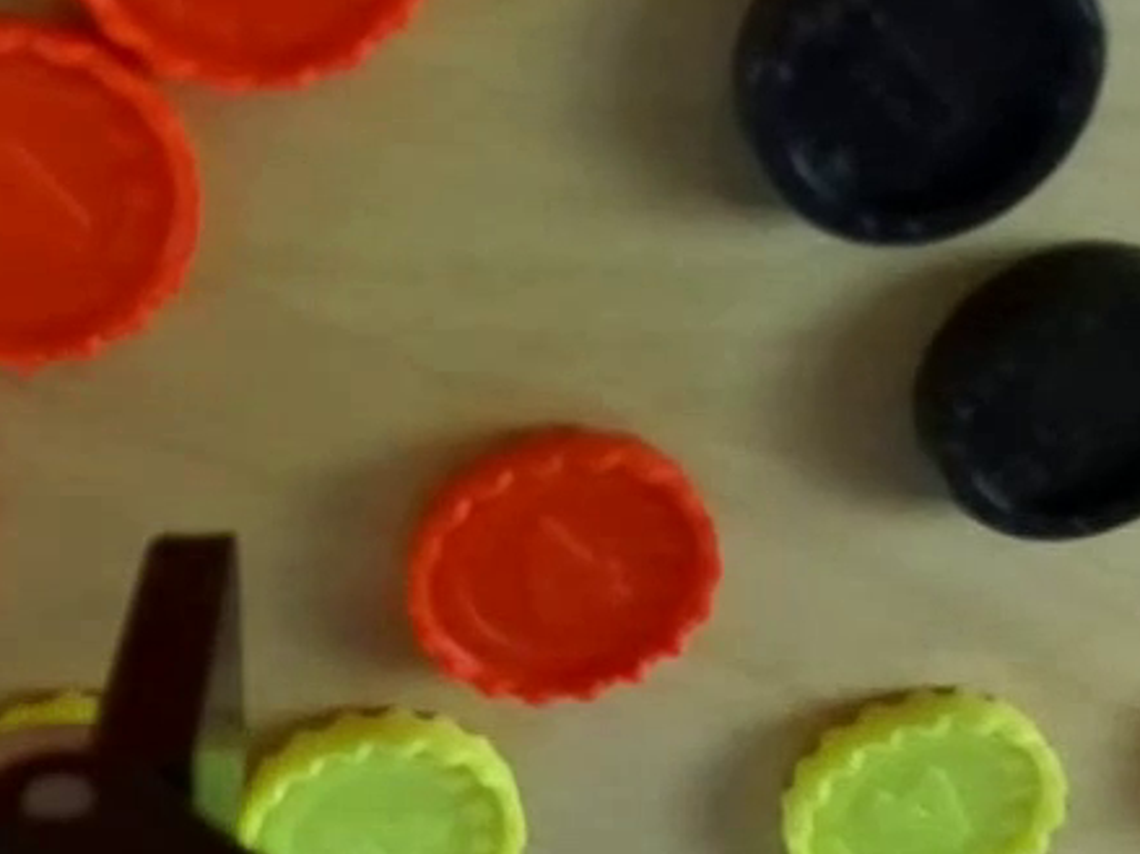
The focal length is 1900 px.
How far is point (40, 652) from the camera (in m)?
0.20
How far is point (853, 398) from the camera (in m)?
0.19
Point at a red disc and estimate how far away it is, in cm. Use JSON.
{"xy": [567, 564], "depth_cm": 19.3}
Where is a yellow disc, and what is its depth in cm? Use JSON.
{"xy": [925, 803], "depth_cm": 21.8}
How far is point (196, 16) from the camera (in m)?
0.15
